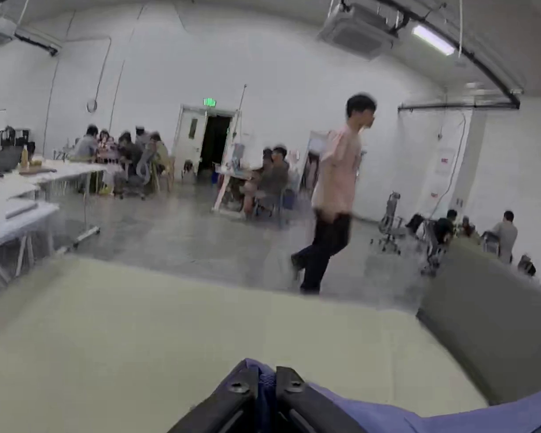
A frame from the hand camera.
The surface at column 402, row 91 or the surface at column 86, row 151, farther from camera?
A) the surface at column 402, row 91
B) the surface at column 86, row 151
A

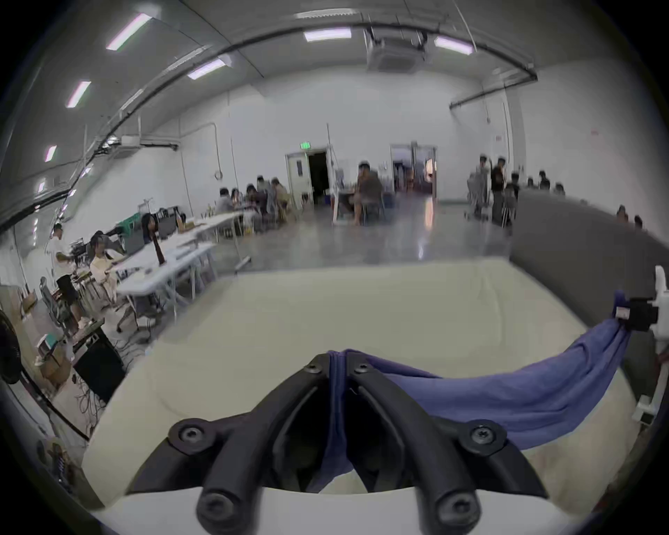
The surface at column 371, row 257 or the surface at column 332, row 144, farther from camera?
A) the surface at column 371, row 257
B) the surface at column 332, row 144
B

